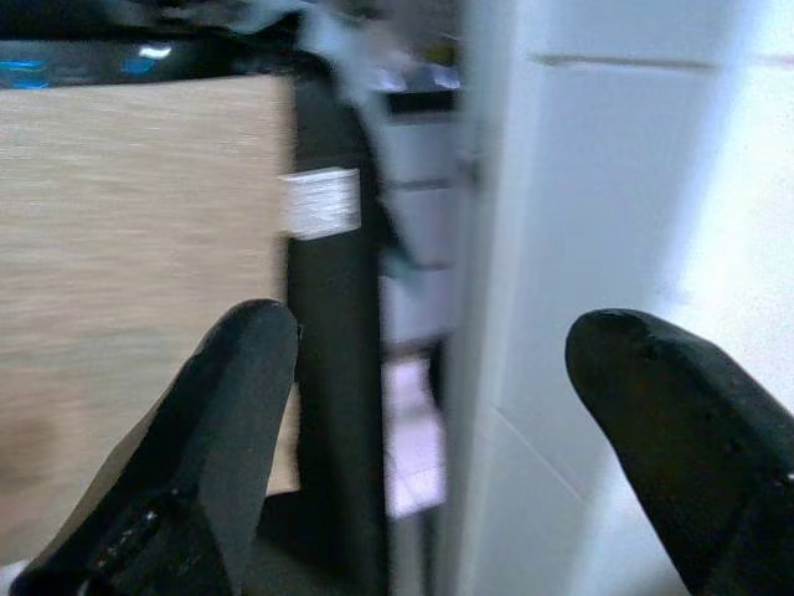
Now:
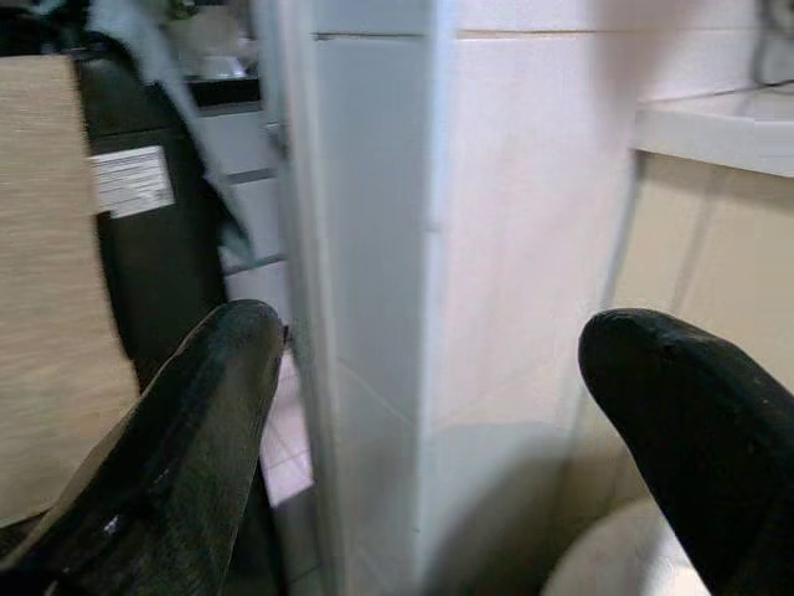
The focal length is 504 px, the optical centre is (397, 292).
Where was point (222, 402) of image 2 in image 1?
on the gripper
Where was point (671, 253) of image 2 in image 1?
out of view
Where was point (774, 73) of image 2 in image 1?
out of view
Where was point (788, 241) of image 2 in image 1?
out of view
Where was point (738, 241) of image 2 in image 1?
out of view
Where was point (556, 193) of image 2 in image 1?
out of view
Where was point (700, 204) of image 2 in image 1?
out of view
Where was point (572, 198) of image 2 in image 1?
out of view
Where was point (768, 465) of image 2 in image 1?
on the gripper
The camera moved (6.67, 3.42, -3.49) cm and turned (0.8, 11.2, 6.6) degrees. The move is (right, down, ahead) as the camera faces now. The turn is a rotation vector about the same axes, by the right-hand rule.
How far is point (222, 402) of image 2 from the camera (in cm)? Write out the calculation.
In image 1: it moves with the camera, so can't triangulate
Estimated depth ~ 7.0 cm
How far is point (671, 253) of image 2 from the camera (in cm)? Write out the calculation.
In image 1: out of view, so can't triangulate
Estimated depth ~ 40.5 cm
